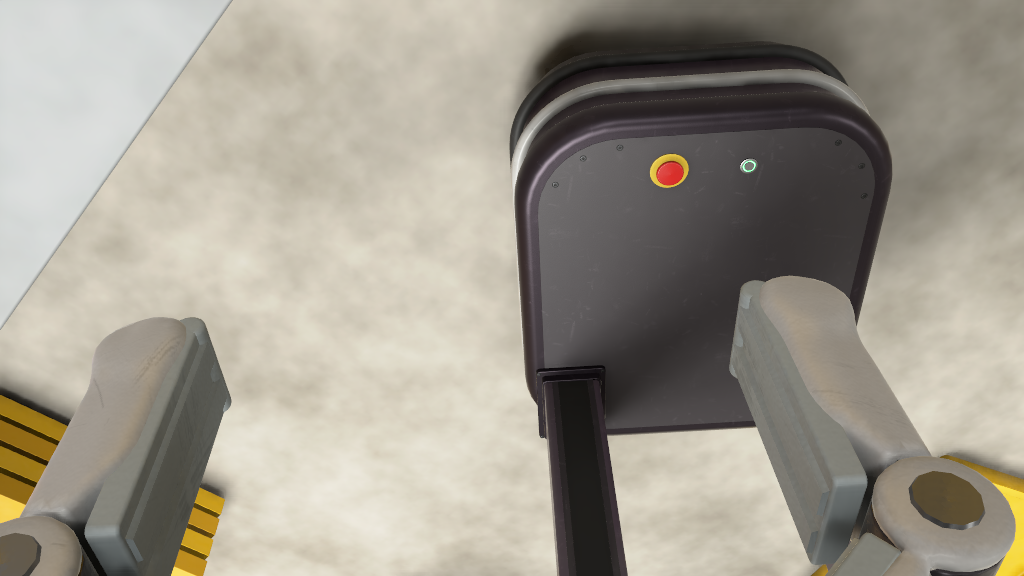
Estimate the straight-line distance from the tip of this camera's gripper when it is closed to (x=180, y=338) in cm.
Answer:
3.8

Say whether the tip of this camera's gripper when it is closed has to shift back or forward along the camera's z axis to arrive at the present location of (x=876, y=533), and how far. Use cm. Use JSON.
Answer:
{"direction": "back", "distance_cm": 3.3}

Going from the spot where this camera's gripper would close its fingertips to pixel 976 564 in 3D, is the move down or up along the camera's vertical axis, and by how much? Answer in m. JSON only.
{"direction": "down", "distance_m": 0.019}

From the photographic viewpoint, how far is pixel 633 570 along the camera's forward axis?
2.051 meters

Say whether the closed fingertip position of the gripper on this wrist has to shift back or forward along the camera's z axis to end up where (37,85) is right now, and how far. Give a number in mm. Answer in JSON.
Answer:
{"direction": "forward", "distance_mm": 252}

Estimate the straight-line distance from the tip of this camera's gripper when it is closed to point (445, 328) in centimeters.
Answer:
146.3

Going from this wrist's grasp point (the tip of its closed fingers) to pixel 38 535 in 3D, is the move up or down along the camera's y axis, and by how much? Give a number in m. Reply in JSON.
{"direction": "down", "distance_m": 0.018}

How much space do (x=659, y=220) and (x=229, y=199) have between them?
702 mm

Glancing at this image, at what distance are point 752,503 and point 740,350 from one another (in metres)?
1.915

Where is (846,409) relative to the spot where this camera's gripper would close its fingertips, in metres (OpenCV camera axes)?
(0.041, 0.006, -0.025)

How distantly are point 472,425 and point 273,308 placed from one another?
1.509 feet

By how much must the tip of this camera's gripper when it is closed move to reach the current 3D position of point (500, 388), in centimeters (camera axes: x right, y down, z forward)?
(-1.7, 18.6, 155.4)

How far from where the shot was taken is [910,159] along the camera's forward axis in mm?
1386

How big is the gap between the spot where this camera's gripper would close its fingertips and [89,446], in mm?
49

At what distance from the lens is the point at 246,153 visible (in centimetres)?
134.9

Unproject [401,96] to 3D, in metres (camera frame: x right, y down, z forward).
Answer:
(-0.164, -0.285, 1.297)

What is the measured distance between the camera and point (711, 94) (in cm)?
109.0

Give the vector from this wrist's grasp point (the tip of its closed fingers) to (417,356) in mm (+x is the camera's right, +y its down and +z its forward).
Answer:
(-170, 120, 1497)

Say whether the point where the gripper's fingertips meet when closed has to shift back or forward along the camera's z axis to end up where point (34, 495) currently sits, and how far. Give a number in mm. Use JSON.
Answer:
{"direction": "back", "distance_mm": 27}

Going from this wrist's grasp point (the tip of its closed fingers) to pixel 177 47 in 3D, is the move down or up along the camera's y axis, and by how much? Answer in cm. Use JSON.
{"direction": "up", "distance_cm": 10.7}
